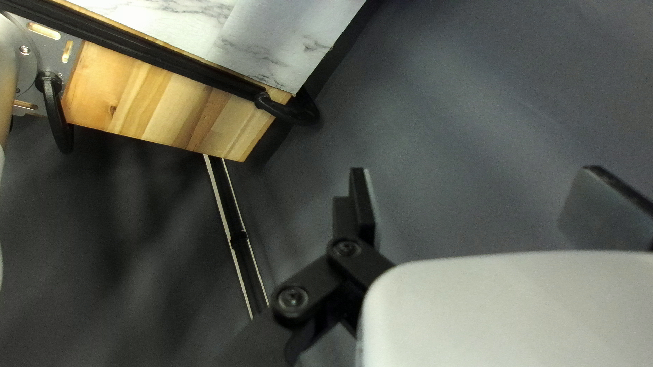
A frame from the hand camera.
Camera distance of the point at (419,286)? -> It's roughly 7.3 cm from the lens.
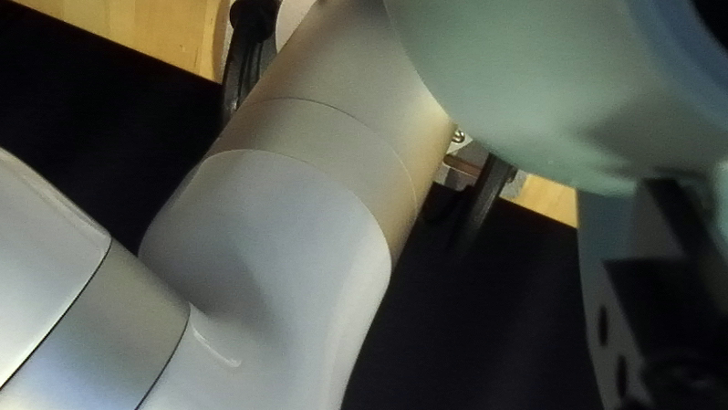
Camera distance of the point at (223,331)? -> It's roughly 33.7 cm from the lens.
